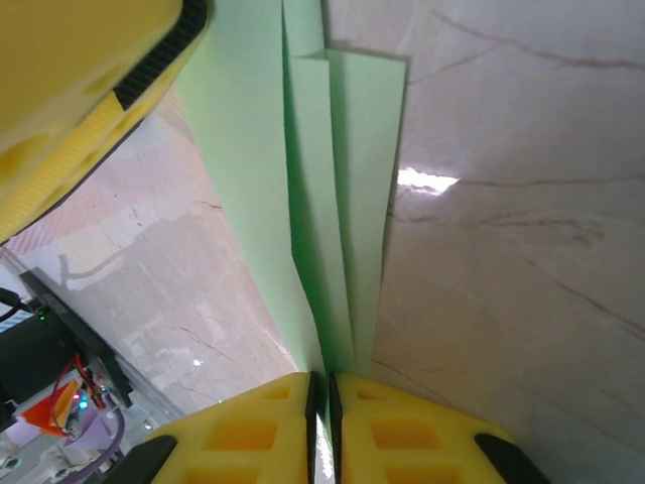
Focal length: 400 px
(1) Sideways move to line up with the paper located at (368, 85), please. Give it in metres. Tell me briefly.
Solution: Approximately 0.005 metres to the right.
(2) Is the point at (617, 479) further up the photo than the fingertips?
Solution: No.
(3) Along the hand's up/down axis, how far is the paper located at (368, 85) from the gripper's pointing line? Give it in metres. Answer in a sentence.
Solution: Moving 0.068 metres up aligns it.
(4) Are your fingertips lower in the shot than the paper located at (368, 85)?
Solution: Yes.
